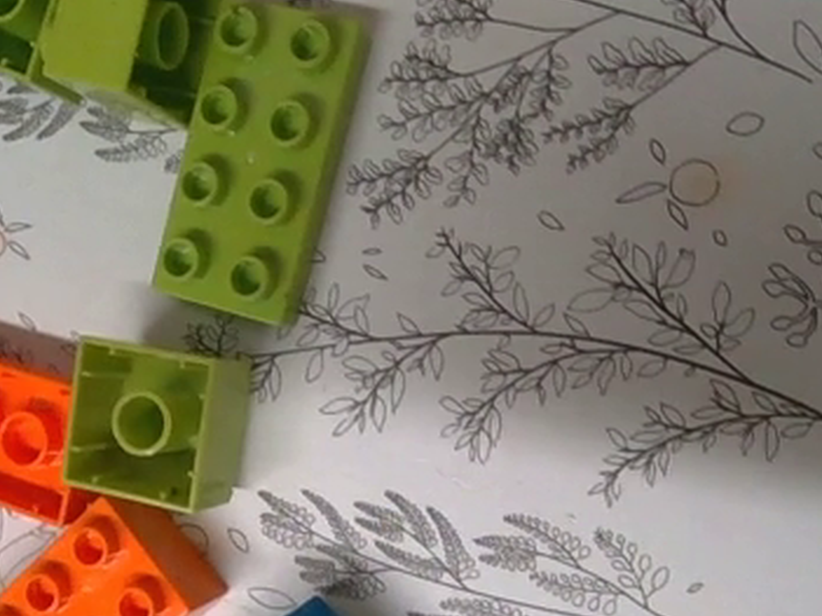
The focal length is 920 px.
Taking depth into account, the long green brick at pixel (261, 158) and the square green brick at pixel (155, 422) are 2.3 inches apart.
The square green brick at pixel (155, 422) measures 1.4 inches across.
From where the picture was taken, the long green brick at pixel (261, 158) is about 7.4 inches away.
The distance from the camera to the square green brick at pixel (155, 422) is 7.6 inches.
